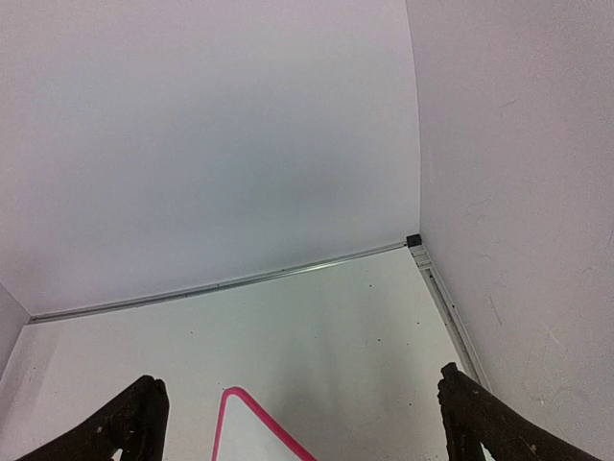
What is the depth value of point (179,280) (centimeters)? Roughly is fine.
About 73 cm from the camera.
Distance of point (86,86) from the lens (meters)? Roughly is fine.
Around 0.43 m.
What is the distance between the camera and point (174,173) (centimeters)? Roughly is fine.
Estimated at 55 cm.
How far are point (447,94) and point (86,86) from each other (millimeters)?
~551 mm
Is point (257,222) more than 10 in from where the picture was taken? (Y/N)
Y.
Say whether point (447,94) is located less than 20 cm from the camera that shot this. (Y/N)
N.
